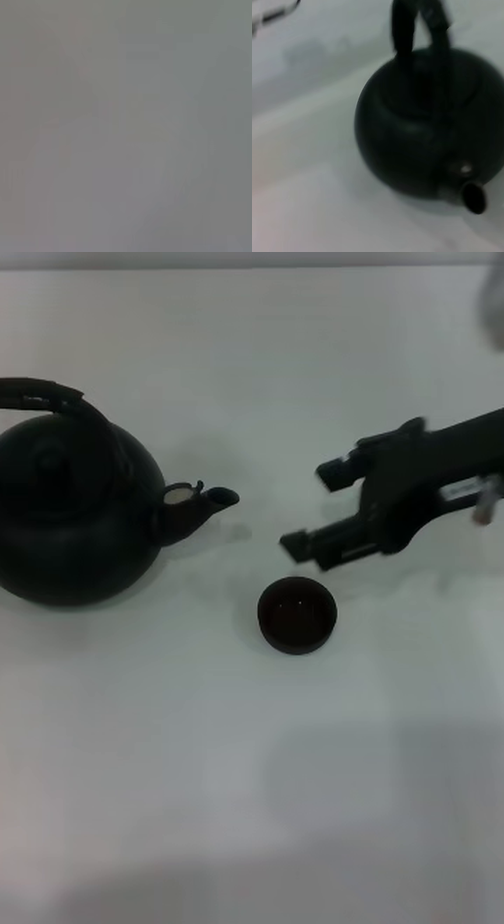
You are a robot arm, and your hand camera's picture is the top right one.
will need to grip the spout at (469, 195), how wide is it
1.5 cm
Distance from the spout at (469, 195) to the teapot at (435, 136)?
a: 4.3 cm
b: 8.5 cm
a: 4.3 cm
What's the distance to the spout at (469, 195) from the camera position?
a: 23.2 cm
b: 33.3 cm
a: 23.2 cm
